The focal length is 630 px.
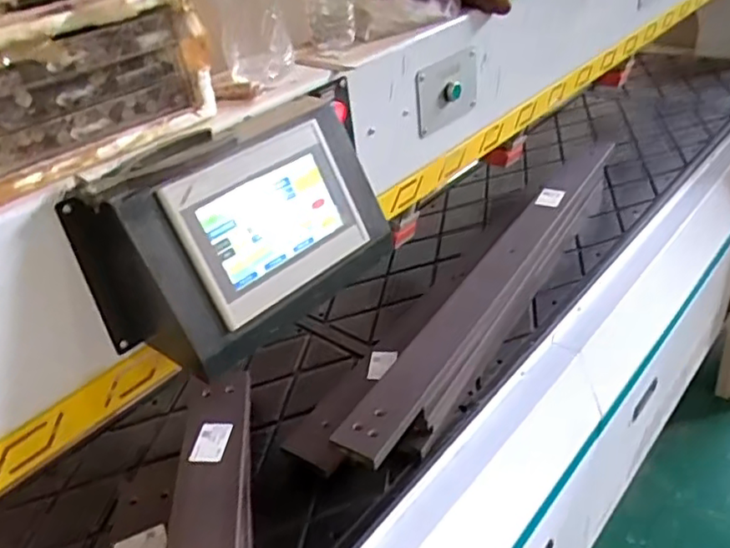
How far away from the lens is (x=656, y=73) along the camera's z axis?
213.5 cm

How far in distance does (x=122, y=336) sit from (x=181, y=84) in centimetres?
26.5

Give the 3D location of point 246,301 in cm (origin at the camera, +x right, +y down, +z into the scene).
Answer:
(-11.5, 2.7, 61.7)

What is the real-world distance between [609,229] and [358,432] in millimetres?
774

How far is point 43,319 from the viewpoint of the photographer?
0.594 meters

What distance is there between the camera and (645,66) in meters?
2.013

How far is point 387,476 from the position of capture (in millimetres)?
845

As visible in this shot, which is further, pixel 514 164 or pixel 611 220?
pixel 514 164

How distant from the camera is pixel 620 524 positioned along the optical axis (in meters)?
1.582

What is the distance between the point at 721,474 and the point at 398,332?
1145 millimetres

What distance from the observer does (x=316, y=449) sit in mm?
840

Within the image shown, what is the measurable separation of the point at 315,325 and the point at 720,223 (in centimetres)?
104.3

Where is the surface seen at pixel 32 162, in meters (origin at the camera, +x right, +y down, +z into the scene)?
(-0.307, -0.103, 0.586)

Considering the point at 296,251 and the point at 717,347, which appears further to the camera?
the point at 717,347

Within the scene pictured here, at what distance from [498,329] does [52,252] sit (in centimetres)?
61.4

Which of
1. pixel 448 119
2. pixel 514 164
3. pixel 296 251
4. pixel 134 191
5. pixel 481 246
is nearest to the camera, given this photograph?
pixel 134 191

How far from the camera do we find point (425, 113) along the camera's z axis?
95.8 centimetres

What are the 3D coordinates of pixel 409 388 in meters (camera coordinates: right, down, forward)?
(0.056, 0.144, 0.798)

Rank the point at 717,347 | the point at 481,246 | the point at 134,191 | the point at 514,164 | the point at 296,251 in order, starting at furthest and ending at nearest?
1. the point at 717,347
2. the point at 514,164
3. the point at 481,246
4. the point at 296,251
5. the point at 134,191

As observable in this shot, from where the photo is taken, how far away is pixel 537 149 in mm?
1637

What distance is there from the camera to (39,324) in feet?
1.947

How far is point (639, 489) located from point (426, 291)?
0.923 m

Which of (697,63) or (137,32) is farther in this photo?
(697,63)
